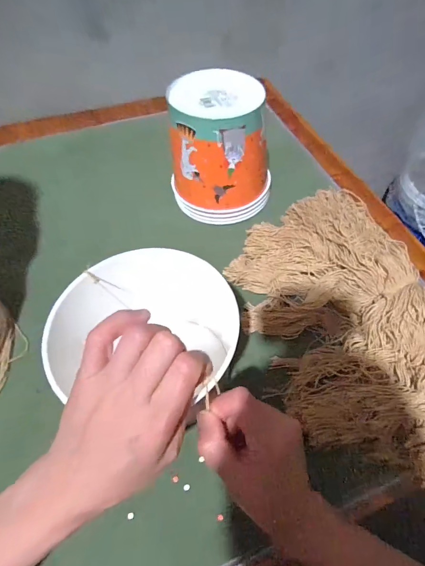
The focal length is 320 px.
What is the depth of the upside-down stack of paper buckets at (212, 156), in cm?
49.0
